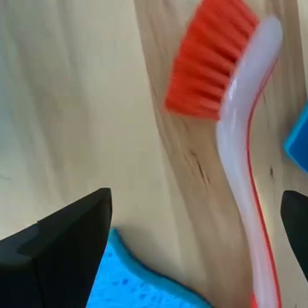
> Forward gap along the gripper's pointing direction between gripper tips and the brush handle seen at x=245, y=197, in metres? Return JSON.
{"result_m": 0.042}
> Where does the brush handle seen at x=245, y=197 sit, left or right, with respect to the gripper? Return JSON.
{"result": "right"}
